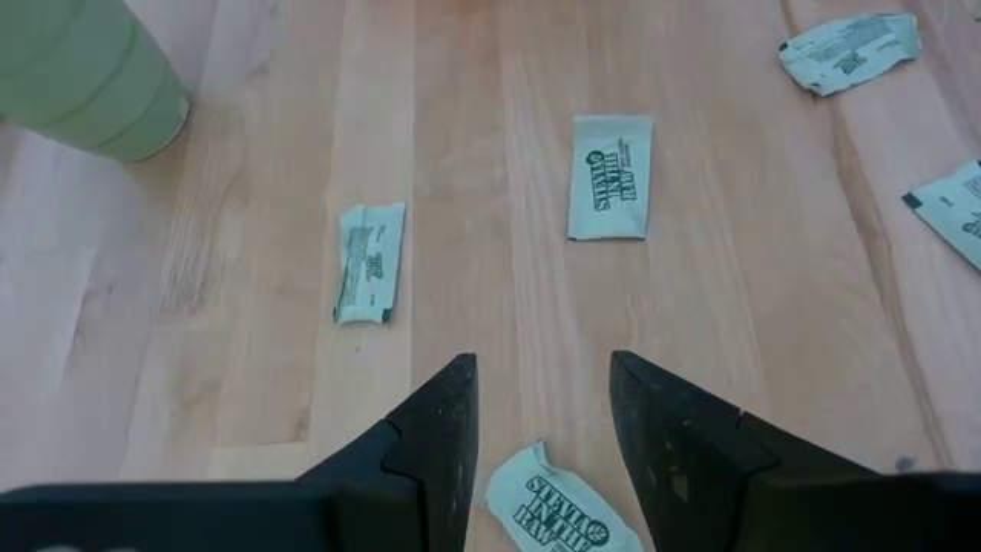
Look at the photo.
> Operator question: how far should I jog the arm left/right and up/down to center on the green cup? Answer in inches.
That's 8.1 in left and 2.4 in up.
> Quick check: fingertips to the green cup, along the approach axis, how far? Answer in inches.
Around 6.3 in to go.
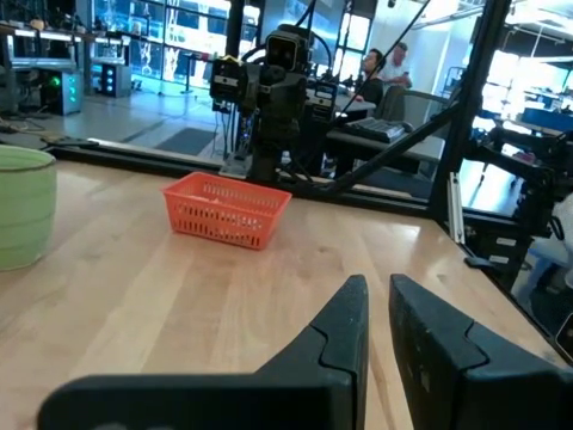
> Quick check: fingertips to the orange bin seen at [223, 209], along the approach axis, how far? Answer in inches.
Around 14.2 in to go.
